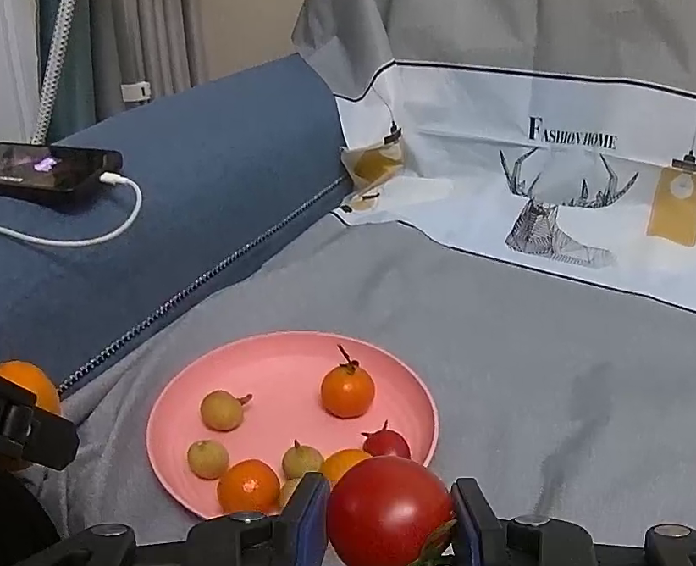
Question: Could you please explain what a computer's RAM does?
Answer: RAM temporarily stores the data and programs that the computer is currently using.

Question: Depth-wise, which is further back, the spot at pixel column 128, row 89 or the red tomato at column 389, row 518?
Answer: the spot at pixel column 128, row 89

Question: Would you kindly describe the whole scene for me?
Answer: A pink plate with several small round fruits sits on a grey fabric surface, with a robot gripper in the foreground. A blue padded armrest is on the left with a phone and a white cable on it. Behind the plate is a white printed panel with a deer's head and some lettering.

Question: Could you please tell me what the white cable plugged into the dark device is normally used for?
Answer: It is normally used to charge a device or transfer data.

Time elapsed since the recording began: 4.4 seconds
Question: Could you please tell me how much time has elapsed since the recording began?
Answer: 4.4 seconds

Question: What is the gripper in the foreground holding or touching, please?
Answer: A round red tomato

